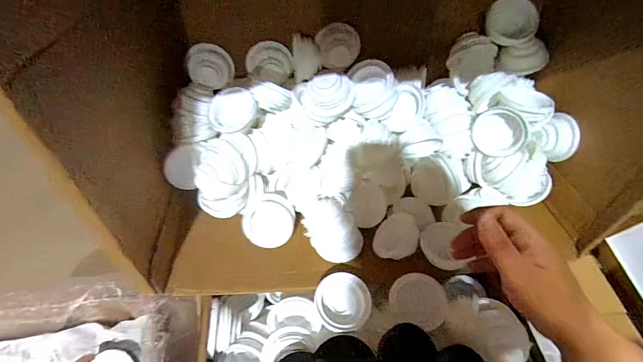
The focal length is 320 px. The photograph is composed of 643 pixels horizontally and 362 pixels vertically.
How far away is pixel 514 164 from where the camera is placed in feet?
1.788

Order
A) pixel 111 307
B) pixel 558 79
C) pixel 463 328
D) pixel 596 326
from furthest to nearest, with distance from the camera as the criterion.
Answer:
pixel 558 79, pixel 111 307, pixel 463 328, pixel 596 326

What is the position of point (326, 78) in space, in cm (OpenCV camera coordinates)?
(0.8, -15.7, 49.4)

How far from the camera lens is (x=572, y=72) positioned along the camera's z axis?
0.519m

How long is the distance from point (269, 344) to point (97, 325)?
302 mm

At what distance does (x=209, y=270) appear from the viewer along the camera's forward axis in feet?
1.988

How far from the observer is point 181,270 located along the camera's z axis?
0.569m

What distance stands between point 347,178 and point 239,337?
0.991 ft

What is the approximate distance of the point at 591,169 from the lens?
19.76 inches

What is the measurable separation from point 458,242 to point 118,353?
21.58 inches

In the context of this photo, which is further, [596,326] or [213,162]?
[213,162]

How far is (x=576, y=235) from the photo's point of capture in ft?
1.738

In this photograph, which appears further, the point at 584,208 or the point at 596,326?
the point at 584,208

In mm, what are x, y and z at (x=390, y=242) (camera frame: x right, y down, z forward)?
(115, 102, 530)

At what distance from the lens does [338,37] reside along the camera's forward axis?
55.3cm

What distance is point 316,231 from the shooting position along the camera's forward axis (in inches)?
21.12

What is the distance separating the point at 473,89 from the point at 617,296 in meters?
0.778

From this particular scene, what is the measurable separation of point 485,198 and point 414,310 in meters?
0.240

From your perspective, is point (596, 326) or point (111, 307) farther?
point (111, 307)

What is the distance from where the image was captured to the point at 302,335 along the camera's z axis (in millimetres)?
495

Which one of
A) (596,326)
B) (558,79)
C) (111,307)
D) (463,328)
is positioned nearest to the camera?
(596,326)

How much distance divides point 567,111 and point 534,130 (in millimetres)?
67

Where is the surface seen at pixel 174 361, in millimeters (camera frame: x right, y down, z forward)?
(-199, 244, 433)
